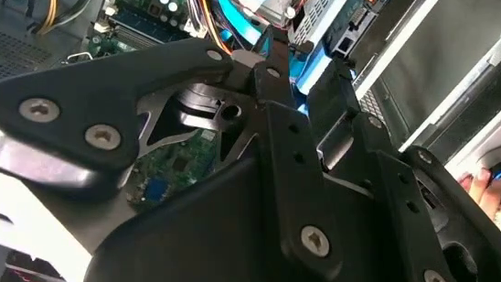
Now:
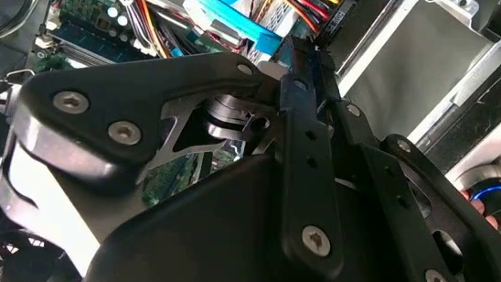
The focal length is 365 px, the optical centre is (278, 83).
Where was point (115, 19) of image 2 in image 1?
[166, 5]
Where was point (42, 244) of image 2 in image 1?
hidden
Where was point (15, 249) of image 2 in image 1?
hidden
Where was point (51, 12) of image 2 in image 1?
[107, 0]
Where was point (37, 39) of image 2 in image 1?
[96, 25]
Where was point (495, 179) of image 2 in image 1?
out of view
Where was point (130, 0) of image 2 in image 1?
out of view
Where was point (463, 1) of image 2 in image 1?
out of view
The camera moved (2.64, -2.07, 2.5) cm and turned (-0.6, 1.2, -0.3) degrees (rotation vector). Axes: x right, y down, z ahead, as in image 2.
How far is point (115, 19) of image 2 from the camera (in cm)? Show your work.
In image 1: (166, 5)
Lens distortion: small
Without the rotation = (166, 5) rotated by (0.6, -1.2, 0.3) degrees = (158, 0)
Parallax in x = 158 - 115 = 43 px
Pixels from centre = 158 - 278 = -120 px
Depth = (focal length * move right - pixels from centre * move ahead) / parallax = (365 * 2.64 - (-120) * 2.5) / 43 = (963.6 - (-300)) / 43 = 1263.6 / 43 = 29.4 cm
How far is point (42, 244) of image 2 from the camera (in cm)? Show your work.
In image 1: hidden, so can't triangulate
Depth by eye: about 32.6 cm
